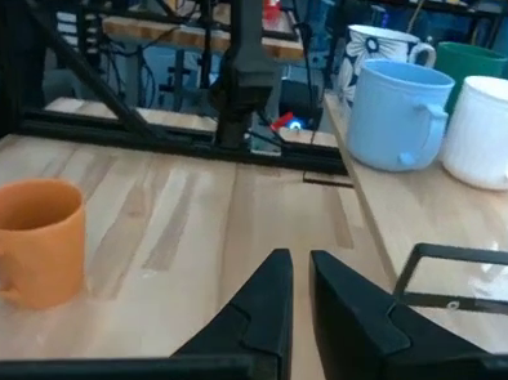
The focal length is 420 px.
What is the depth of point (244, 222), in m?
0.557
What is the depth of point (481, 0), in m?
3.928
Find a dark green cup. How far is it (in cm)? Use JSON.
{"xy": [466, 61], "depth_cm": 46.2}
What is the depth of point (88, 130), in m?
0.689
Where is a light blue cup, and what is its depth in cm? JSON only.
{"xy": [402, 93], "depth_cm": 35.6}
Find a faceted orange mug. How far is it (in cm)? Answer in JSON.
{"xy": [30, 214], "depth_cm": 39.6}
